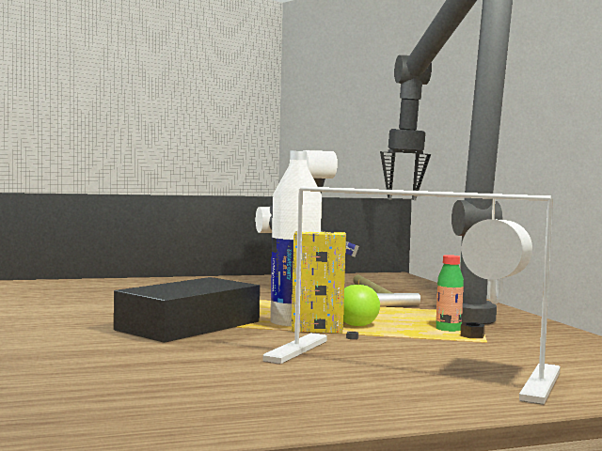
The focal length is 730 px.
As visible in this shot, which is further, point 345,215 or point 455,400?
point 345,215

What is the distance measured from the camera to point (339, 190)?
1.068 m

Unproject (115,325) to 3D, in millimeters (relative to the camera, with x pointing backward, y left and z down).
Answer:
(-1226, 311, 168)

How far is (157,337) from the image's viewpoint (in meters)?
1.159

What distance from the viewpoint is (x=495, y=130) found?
1309mm

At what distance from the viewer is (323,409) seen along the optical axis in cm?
85.1

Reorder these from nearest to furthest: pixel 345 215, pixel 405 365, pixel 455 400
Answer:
pixel 455 400, pixel 405 365, pixel 345 215

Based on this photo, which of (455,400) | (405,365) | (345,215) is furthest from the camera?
(345,215)

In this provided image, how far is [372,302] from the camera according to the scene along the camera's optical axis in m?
1.279

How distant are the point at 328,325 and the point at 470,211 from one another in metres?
0.340

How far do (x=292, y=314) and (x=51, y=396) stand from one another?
467 millimetres

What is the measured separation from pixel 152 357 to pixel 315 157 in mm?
659

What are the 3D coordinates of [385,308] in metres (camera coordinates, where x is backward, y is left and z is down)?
(-1.479, -0.172, 0.170)

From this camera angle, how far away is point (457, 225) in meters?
1.361

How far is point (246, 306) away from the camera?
4.243 ft

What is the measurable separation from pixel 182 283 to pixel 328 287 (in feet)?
0.887

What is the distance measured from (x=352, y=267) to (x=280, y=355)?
965 mm

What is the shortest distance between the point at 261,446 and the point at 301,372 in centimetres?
27.5

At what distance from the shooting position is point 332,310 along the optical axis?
4.075 feet

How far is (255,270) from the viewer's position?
75.27 inches

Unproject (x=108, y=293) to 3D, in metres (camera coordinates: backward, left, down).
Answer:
(-1.586, 0.417, 0.148)

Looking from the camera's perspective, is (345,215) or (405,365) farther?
(345,215)
